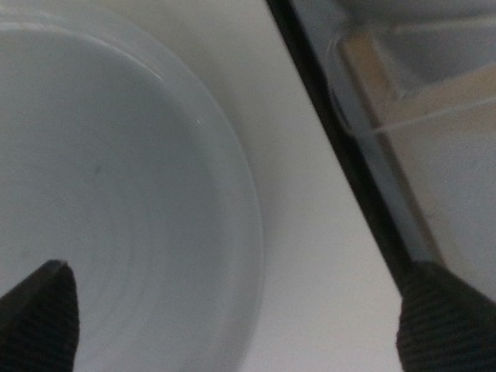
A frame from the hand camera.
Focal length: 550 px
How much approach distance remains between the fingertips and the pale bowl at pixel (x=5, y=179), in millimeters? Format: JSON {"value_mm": 88}
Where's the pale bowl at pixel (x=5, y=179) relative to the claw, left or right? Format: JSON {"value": "left"}
